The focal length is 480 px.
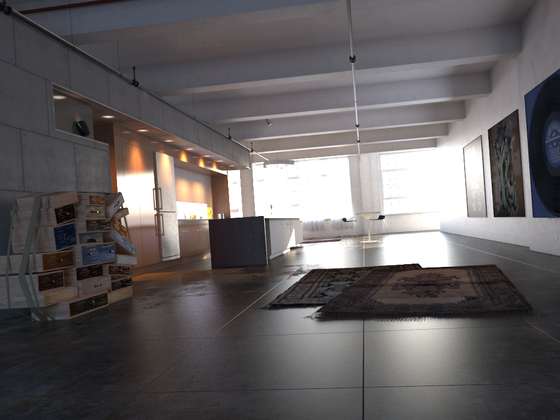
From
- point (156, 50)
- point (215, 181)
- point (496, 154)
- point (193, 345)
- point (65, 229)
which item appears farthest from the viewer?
point (215, 181)

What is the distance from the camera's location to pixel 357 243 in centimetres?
1494

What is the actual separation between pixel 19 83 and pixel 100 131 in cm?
303

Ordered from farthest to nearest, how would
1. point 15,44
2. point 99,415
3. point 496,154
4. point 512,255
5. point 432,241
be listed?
point 432,241
point 496,154
point 512,255
point 15,44
point 99,415

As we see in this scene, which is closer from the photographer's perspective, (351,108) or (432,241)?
(351,108)

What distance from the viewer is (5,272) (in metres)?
4.60

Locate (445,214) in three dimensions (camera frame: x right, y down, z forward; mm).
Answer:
(5599, -251, 18726)

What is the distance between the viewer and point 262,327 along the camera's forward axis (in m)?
3.68

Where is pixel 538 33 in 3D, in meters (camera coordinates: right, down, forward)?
(3.72, -2.93, 7.56)

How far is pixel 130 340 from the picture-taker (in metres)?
3.54

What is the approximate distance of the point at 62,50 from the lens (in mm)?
6236

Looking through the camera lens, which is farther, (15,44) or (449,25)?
(449,25)

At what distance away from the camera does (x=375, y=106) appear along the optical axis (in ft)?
38.9

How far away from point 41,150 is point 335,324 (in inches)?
166

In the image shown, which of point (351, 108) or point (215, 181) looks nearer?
point (351, 108)

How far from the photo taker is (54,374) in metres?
2.79

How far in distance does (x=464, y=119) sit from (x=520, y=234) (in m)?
5.48

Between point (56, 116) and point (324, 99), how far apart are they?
6.87 meters

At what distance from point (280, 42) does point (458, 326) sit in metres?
6.67

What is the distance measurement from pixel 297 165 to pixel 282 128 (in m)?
8.62

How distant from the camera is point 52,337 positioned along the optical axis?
3.85 m

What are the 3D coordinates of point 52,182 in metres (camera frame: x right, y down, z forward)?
(-3.00, -0.46, 5.87)

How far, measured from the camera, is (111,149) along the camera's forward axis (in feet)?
27.6
